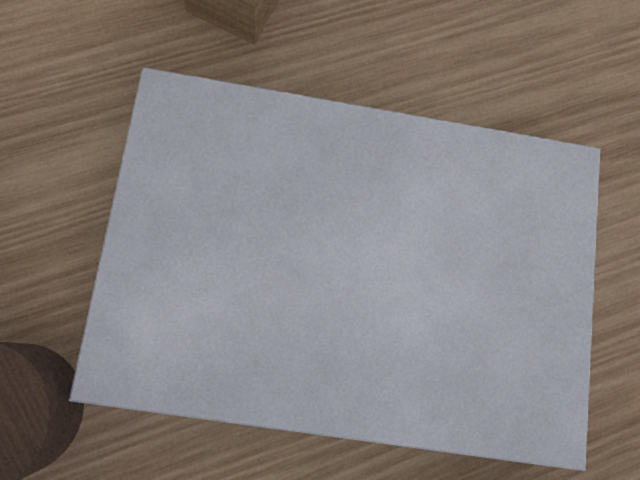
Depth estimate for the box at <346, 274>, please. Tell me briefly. The box at <346, 274> sits about 25.3cm away.
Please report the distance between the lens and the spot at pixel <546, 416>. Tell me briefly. Approximately 25.1cm.
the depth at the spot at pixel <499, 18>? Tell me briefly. About 32.0cm.
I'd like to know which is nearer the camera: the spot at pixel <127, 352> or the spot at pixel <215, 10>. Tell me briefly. I'd say the spot at pixel <127, 352>.
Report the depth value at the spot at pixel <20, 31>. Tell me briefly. About 29.1cm.
